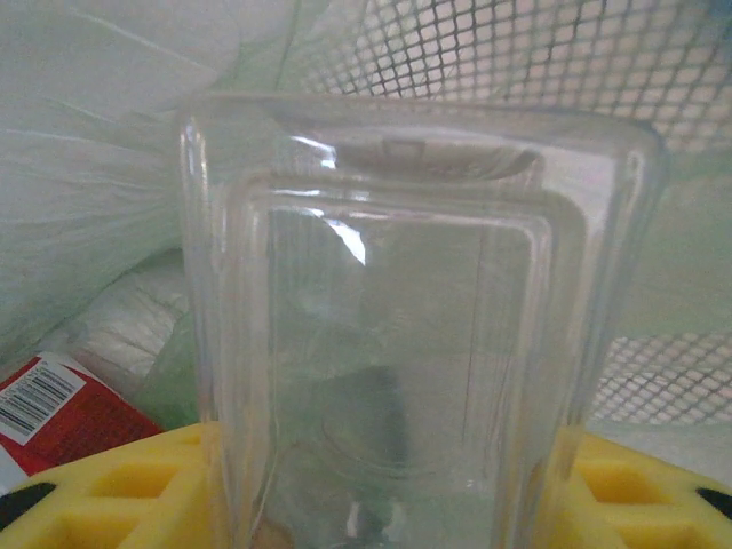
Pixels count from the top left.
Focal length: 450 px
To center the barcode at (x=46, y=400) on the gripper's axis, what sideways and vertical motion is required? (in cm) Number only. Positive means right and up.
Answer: (-12.8, -5.2)
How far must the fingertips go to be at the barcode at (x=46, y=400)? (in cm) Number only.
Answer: 15.3
